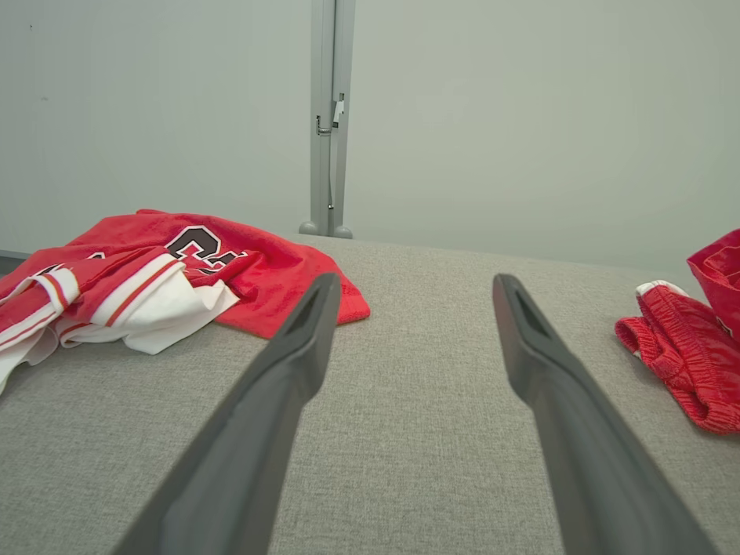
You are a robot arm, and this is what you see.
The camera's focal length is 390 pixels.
(1) I'd like to know the distance between the surface at <676, 165> and the surface at <665, 19>.
Solution: From the surface at <676, 165> to the surface at <665, 19> it is 9.6 in.
(2) the pale wall located at <527, 113> further from lens than the surface at <29, 150>
Write 1 for yes and 0 for no. (Use 'unknown' if it's out of view.)
Solution: 0
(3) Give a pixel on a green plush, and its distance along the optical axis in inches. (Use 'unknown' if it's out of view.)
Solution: unknown
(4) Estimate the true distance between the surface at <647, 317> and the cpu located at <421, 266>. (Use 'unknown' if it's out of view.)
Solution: unknown
(5) Find the distance between the surface at <720, 37> and the camera.
Solution: In this image, the depth of the surface at <720, 37> is roughly 20.3 in.
